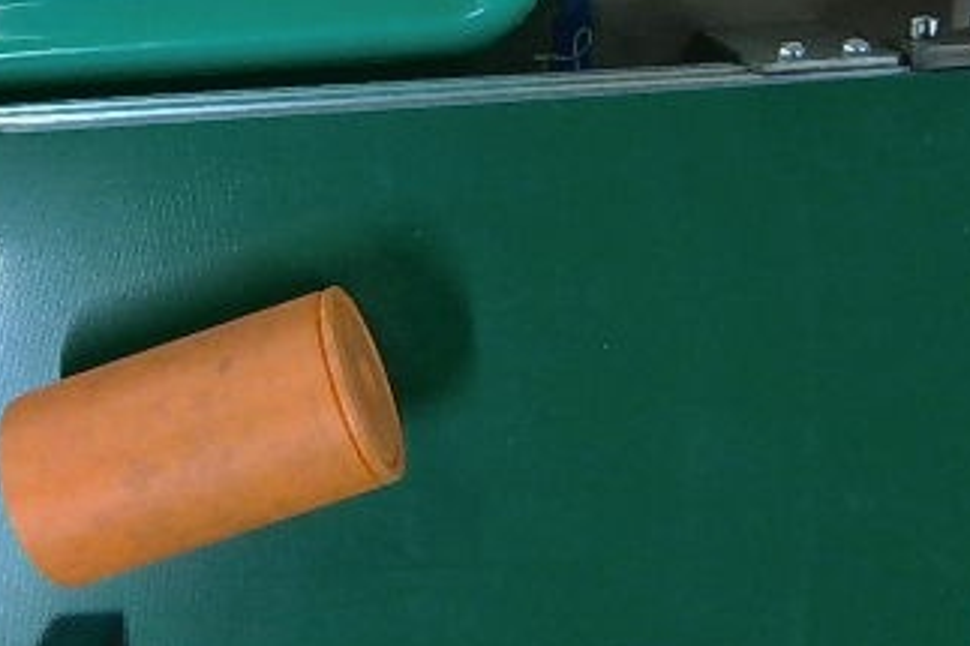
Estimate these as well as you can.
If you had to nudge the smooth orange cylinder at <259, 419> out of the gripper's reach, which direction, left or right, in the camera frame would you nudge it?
left
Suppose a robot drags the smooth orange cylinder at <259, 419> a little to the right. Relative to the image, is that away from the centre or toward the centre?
toward the centre
